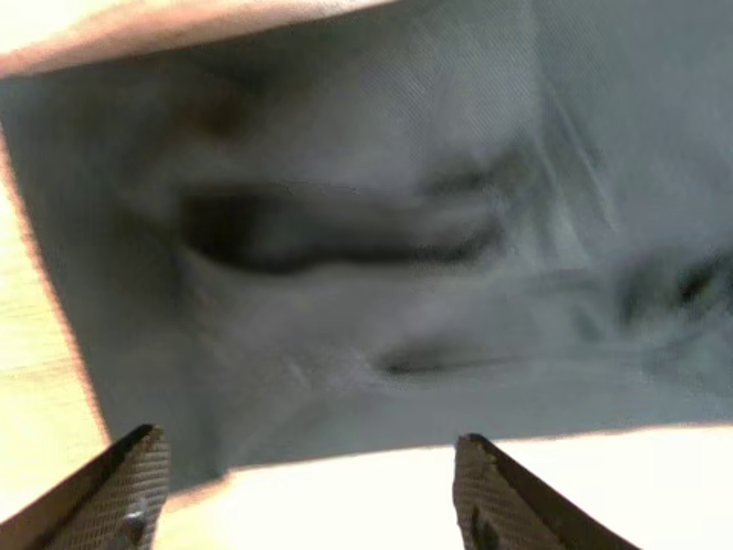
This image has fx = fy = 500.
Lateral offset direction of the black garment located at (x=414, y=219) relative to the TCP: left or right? For the black garment located at (x=414, y=219), it's right.
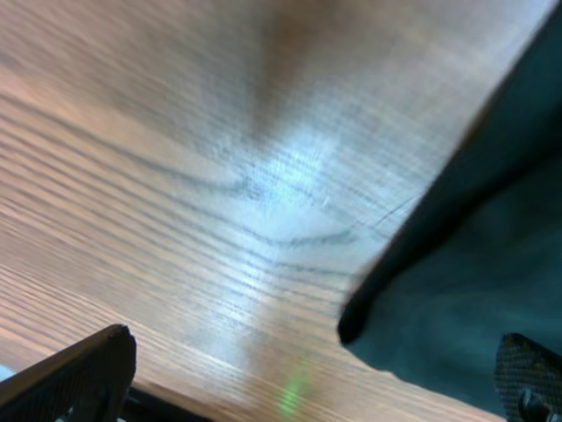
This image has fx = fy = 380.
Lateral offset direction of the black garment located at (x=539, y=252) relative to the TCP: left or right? For the black garment located at (x=539, y=252), it's right.
